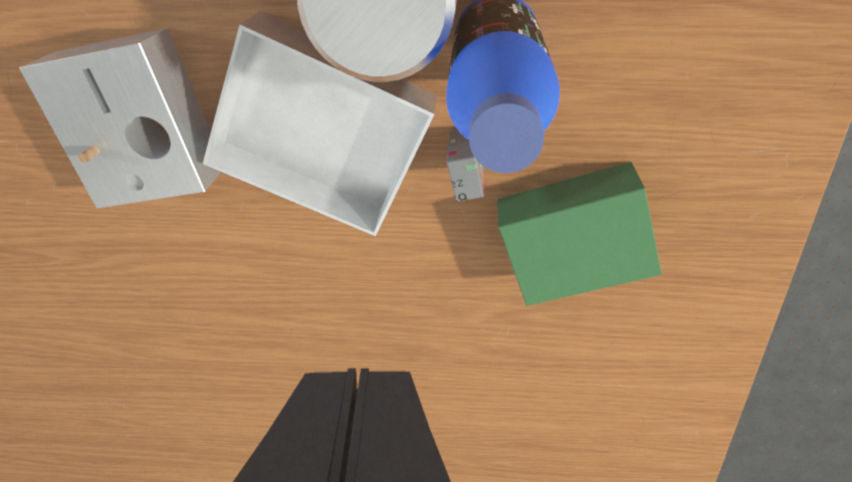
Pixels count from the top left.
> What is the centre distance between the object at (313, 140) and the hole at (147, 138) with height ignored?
4 in
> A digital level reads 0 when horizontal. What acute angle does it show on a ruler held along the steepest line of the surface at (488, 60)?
68°
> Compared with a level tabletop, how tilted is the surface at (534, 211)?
90°
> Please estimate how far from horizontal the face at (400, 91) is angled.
90°
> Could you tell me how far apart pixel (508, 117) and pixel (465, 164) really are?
5 in
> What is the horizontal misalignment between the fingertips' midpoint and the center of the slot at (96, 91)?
9 in
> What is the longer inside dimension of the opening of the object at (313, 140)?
5 in
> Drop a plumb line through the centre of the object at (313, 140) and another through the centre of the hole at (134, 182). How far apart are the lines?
5 in
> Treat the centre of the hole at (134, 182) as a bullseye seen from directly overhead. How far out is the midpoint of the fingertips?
10 in
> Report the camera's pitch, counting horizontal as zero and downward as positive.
57°
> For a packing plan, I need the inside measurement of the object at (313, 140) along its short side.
4 in
